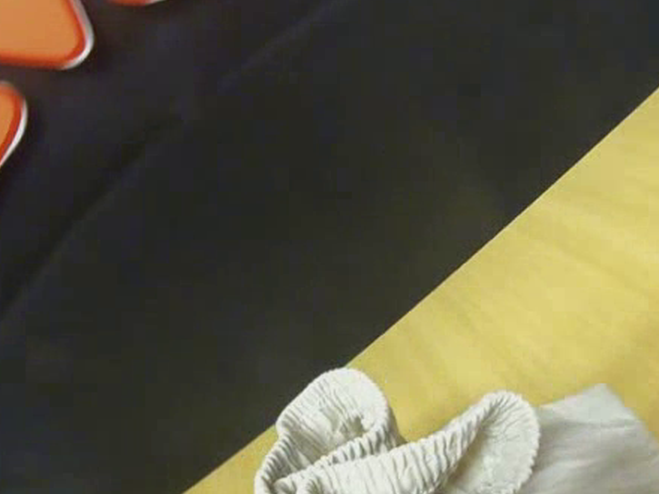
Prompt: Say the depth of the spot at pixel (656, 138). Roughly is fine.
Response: About 0.47 m

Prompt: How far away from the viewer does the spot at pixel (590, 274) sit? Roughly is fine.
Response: About 0.38 m

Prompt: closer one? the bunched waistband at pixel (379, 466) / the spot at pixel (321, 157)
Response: The bunched waistband at pixel (379, 466)

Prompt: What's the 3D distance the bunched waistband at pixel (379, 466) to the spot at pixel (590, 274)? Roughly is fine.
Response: About 0.33 m

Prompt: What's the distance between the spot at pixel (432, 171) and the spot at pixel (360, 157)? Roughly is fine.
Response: About 0.08 m

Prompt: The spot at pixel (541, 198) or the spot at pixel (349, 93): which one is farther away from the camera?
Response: The spot at pixel (541, 198)

